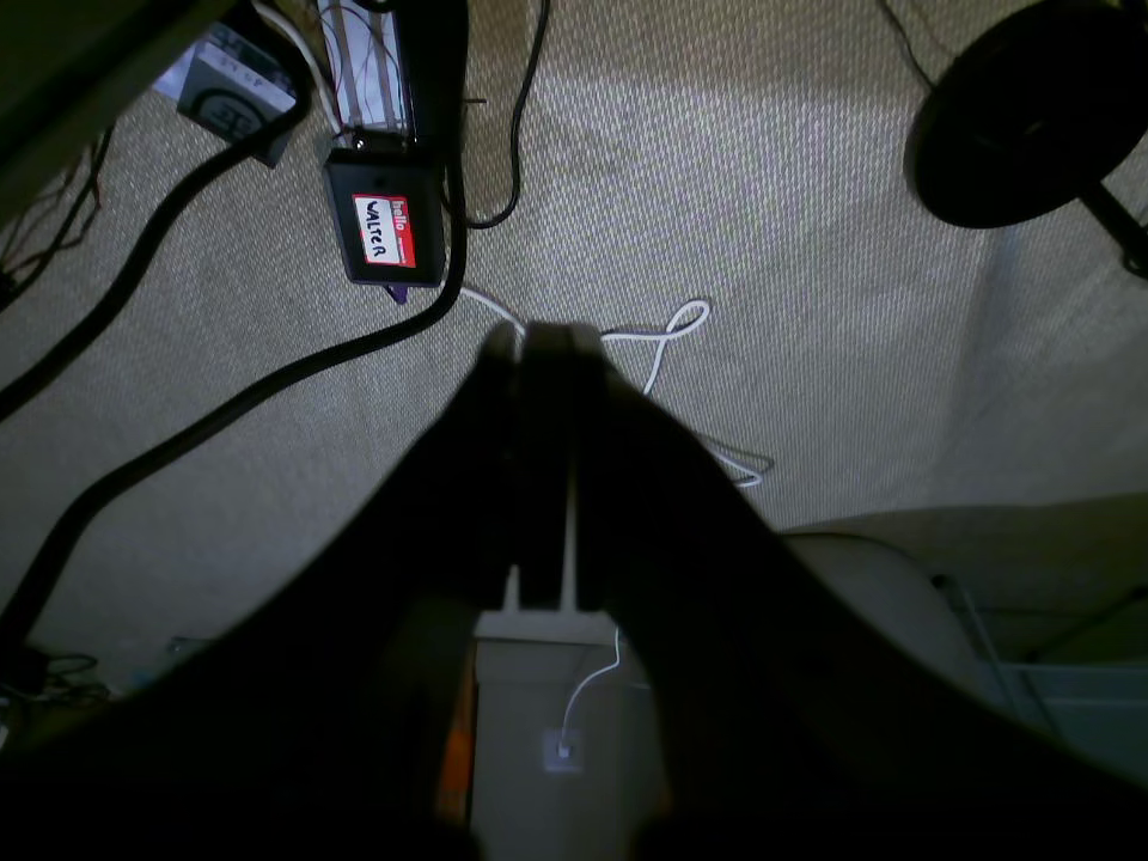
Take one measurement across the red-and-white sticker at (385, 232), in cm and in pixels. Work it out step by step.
Real span ≈ 7.3 cm
Opposite edges: (379, 195), (392, 266)
Span in pixels = √((392 − 379)² + (266 − 195)²) = 72 px
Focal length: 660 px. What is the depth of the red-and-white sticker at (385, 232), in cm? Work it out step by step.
Depth = focal length × real span / span in pixels = 660 × 7.3 / 72 = 66.9 cm
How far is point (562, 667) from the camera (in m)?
1.664
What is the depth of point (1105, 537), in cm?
128.1
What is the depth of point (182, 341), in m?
0.888
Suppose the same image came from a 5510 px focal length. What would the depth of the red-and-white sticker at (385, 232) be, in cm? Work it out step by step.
Depth = focal length × real span / span in pixels = 5510 × 7.3 / 72 = 558.7 cm
